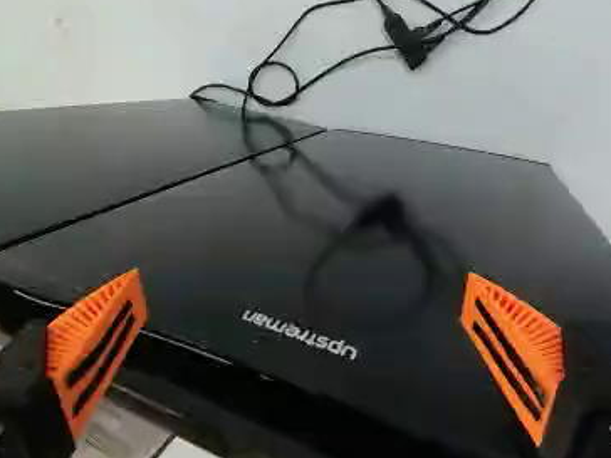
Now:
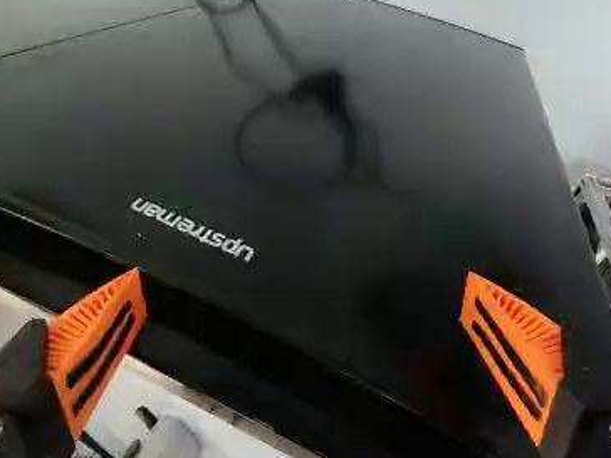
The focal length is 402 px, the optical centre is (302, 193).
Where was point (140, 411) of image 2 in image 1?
out of view
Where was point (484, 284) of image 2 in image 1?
on the gripper
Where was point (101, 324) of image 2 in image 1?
on the gripper
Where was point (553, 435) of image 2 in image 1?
on the gripper
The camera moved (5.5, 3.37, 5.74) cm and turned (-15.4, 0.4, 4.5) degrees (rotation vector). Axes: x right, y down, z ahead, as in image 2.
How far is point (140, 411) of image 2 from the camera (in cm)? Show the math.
In image 1: out of view, so can't triangulate
Depth by eye ≈ 230.7 cm
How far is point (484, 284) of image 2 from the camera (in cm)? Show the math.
In image 1: it moves with the camera, so can't triangulate
Depth by eye ≈ 16.3 cm
